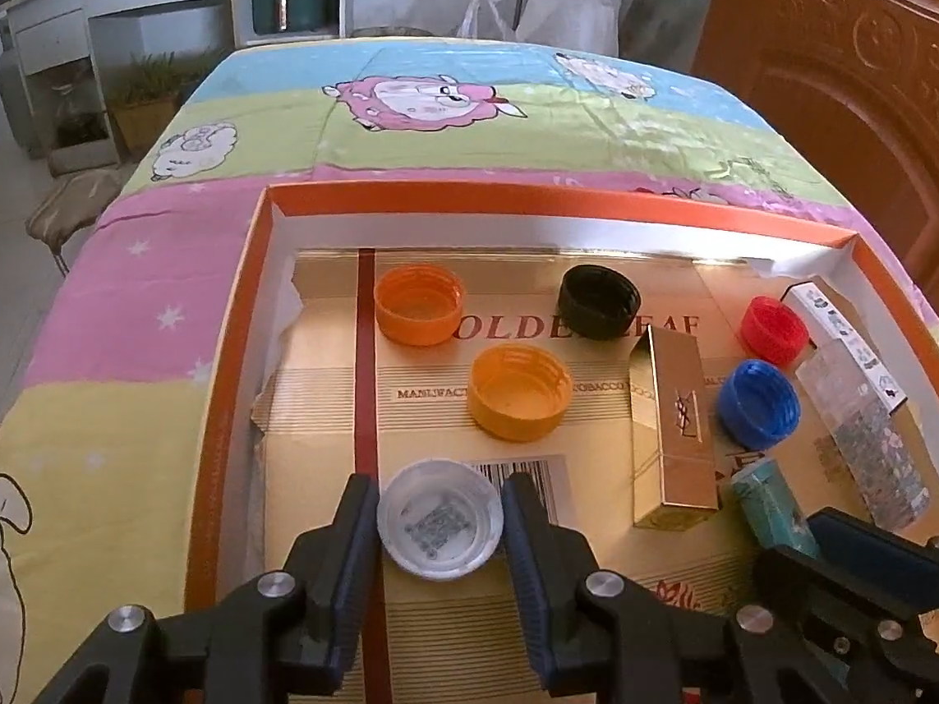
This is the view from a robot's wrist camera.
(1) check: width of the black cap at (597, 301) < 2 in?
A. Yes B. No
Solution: A
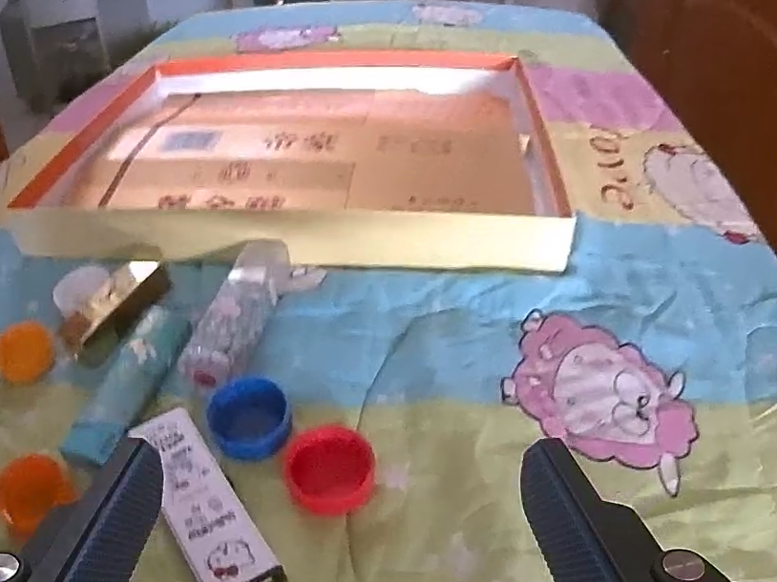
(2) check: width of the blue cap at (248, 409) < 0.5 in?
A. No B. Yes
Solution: A
